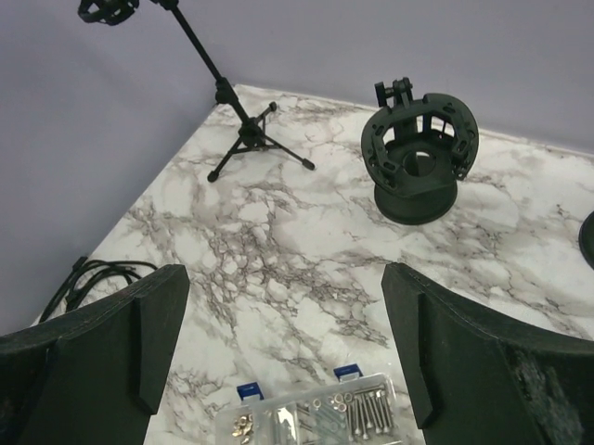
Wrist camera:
Query: From the camera, how far is the surface at <76, 62>? Answer in centimetres.
Result: 59.8 cm
Query: The surface at <55, 158> vs the surface at <377, 145>: is the first one farther from the camera?
Result: yes
Query: How far back from the lens is the surface at <330, 226>? Answer in centimetres.
Result: 52.7 cm
Query: how far between the surface at <377, 145> and the surface at <277, 399>
Answer in centimetres.
Result: 29.8 cm
Query: At what distance from the camera does the surface at <17, 167> appear? Answer in centimetres.
Result: 58.0 cm
Query: What's the z-distance of the surface at <427, 31> from the camera? Answer in centimetres.
Result: 45.5 cm
